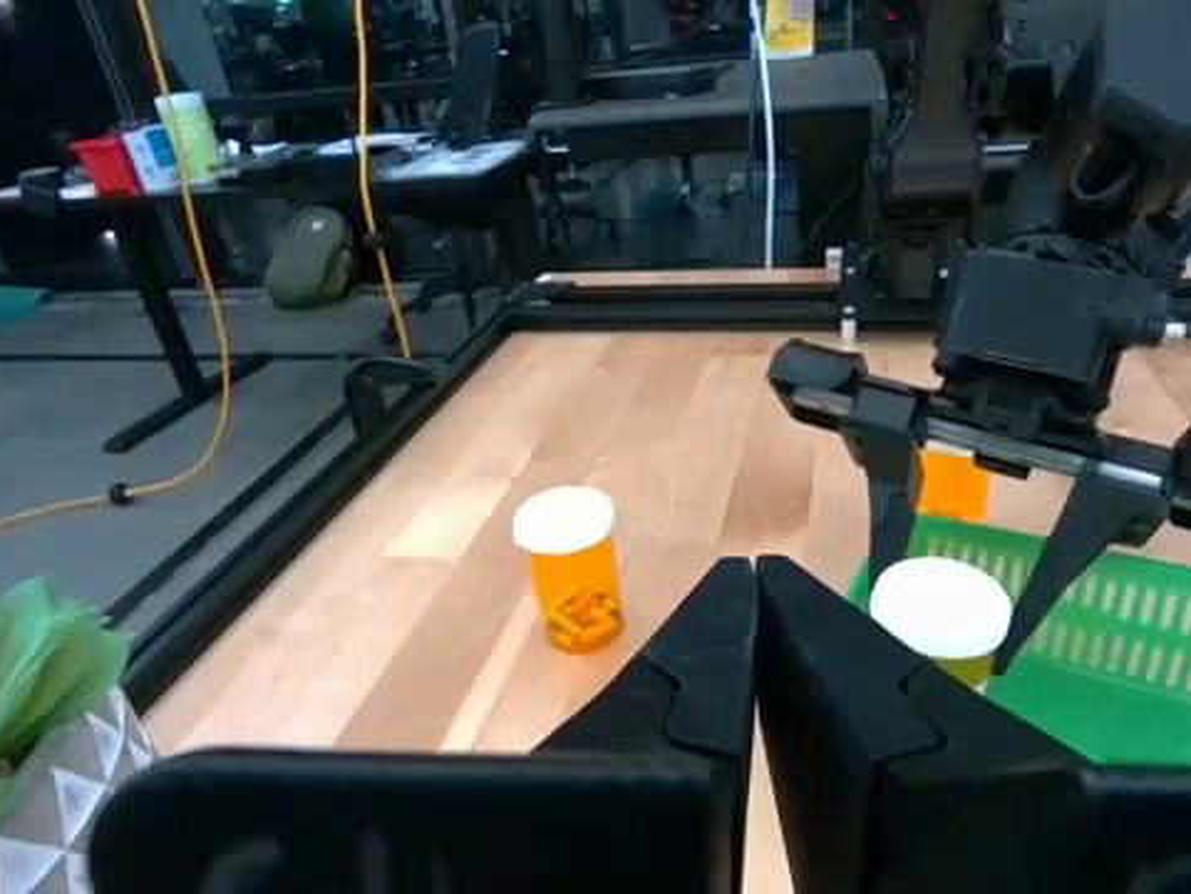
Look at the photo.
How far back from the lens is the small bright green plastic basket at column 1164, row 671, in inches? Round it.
13 inches, roughly.
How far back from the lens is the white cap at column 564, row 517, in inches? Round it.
14 inches, roughly.
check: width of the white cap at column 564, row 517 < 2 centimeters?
no
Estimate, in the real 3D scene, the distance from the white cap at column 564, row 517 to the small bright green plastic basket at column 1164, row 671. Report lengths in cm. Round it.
The distance is about 25 centimeters.
